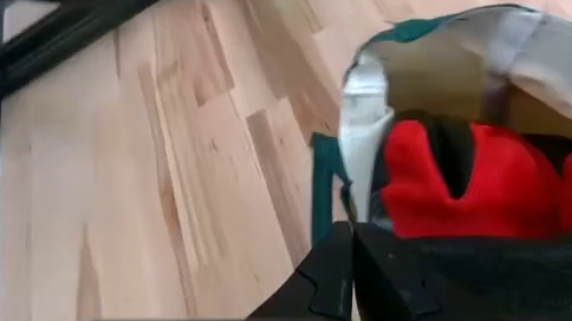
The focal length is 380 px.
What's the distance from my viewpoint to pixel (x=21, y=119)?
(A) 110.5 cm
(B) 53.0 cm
(B)
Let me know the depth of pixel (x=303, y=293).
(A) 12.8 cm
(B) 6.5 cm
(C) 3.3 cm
(B)
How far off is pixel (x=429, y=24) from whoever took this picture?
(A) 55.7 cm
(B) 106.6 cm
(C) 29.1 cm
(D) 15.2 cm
(D)
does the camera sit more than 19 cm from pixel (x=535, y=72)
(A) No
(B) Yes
(A)
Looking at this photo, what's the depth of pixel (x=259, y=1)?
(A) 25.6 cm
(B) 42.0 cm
(B)
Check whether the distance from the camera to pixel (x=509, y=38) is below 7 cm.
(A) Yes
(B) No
(B)
